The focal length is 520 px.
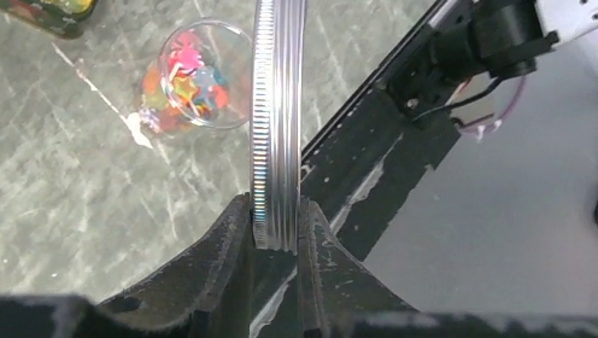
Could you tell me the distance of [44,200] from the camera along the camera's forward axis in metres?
0.40

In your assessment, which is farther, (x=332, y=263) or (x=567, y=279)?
(x=567, y=279)

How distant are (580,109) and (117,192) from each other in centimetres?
66.2

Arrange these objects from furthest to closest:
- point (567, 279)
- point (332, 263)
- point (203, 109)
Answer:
point (567, 279)
point (203, 109)
point (332, 263)

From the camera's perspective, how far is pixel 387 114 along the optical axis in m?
0.58

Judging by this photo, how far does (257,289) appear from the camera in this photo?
48.0cm

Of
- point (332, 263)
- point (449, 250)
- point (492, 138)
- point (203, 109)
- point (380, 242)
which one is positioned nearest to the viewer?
point (332, 263)

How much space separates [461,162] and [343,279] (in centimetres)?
57.0

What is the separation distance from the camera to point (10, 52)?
0.40m

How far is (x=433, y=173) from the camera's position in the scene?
0.60 metres

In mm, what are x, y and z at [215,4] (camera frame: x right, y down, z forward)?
(-80, -158, 493)

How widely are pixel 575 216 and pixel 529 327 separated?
78.7cm

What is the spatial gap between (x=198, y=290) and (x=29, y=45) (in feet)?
1.32

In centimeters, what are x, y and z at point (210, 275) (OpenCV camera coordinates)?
(-1.5, 1.8, 8.9)

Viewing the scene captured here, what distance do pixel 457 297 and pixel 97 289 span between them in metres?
0.39

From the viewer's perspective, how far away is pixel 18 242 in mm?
393

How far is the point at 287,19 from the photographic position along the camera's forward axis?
126 millimetres

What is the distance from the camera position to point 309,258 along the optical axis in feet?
0.32

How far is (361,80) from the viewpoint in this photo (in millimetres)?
569

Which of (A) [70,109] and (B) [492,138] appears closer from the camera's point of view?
(A) [70,109]

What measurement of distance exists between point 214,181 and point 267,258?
87 mm

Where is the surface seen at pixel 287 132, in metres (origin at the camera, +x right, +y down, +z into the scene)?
(-0.003, -0.009, 0.122)

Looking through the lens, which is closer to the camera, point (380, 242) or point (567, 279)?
point (380, 242)
